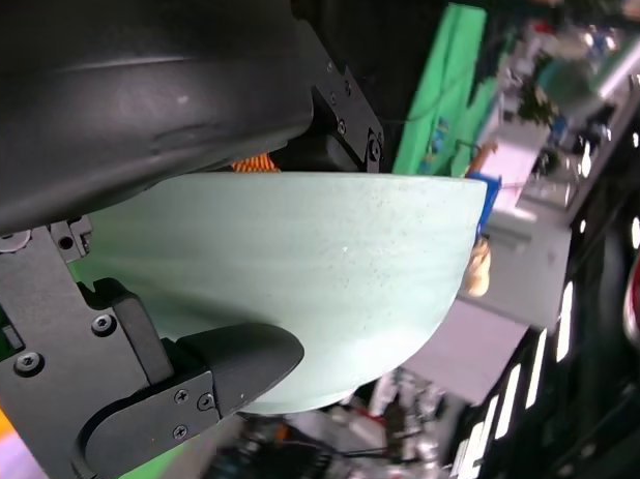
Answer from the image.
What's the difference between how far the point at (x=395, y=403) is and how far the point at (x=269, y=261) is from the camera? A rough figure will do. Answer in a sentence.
Relative to the point at (x=269, y=261), the point at (x=395, y=403) is further back by 2523 millimeters.

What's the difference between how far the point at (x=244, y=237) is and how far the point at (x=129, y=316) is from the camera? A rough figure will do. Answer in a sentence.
Relative to the point at (x=129, y=316), the point at (x=244, y=237) is further back by 28 millimeters.

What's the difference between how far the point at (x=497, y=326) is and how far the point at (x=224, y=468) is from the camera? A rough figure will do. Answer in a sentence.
Relative to the point at (x=224, y=468), the point at (x=497, y=326) is further back by 977 millimeters.

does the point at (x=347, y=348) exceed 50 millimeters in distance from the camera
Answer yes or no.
yes

